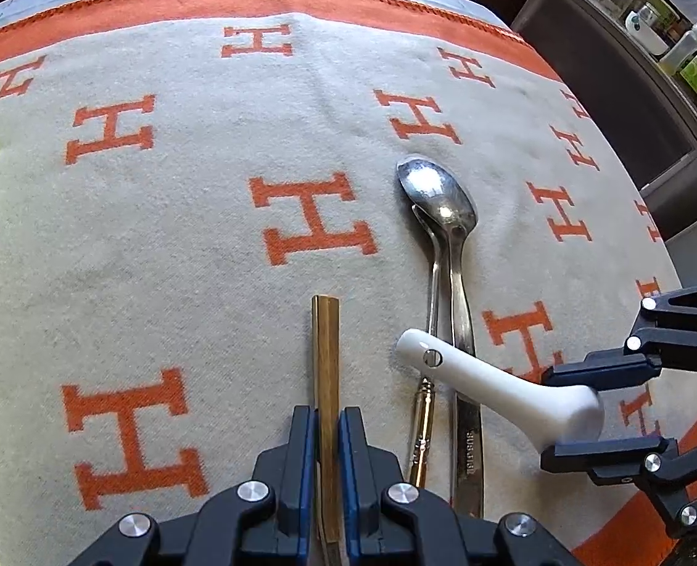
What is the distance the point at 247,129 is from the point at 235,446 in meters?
0.14

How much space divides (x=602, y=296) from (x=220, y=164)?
0.771ft

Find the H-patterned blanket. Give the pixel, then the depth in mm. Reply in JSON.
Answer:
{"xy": [173, 252], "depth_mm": 136}

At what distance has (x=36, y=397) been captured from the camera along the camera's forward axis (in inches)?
3.78

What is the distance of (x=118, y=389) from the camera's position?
0.356ft

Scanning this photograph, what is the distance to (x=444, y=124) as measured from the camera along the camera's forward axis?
0.730 feet

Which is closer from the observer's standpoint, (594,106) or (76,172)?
(76,172)

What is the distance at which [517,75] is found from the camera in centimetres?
31.2

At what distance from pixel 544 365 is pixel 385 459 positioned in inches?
4.47

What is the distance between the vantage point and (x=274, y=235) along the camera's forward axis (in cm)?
15.1

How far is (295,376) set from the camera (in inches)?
5.11

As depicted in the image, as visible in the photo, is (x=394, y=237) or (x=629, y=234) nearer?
(x=394, y=237)

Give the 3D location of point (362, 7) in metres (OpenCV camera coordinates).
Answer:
(0.018, -0.252, 0.279)

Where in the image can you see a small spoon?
(334, 499)

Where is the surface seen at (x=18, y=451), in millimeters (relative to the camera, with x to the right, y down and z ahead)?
(-116, 56, 85)

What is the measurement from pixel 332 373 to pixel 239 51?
8.03 inches

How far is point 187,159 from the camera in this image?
0.511ft

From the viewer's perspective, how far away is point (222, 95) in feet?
0.59

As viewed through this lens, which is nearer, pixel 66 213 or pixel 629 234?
pixel 66 213
